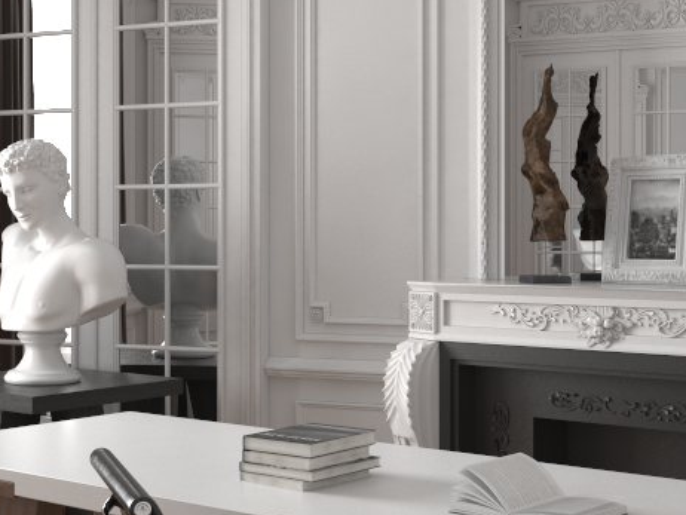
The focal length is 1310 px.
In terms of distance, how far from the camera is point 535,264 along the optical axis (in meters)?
4.76

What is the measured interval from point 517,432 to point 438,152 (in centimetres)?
113

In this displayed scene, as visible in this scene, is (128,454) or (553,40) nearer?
(128,454)

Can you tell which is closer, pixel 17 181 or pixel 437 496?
pixel 437 496

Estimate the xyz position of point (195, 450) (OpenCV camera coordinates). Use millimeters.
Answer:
(-383, 500, 3395)

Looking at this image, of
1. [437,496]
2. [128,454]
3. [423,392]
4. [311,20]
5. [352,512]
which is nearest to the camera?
[352,512]

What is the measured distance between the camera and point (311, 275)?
5193mm

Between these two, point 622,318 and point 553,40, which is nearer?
point 622,318

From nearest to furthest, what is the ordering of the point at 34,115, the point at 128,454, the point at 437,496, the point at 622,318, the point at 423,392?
the point at 437,496 < the point at 128,454 < the point at 622,318 < the point at 423,392 < the point at 34,115

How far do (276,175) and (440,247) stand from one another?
736 mm

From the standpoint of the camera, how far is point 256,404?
17.1 ft

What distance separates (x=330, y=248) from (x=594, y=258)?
3.54 ft

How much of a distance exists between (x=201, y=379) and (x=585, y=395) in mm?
1680

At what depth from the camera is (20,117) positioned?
221 inches

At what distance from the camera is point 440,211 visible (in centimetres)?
501

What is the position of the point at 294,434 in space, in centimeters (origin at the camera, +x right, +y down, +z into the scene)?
(-11, 40, 300)

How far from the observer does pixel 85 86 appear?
5.50m

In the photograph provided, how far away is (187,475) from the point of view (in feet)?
9.98

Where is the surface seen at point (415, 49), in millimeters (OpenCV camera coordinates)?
(274, -797, 5035)

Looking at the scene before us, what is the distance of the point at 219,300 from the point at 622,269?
1656 millimetres

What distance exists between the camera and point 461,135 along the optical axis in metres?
4.98

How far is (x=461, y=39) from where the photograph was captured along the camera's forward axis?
4972 millimetres

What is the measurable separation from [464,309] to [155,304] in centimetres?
149
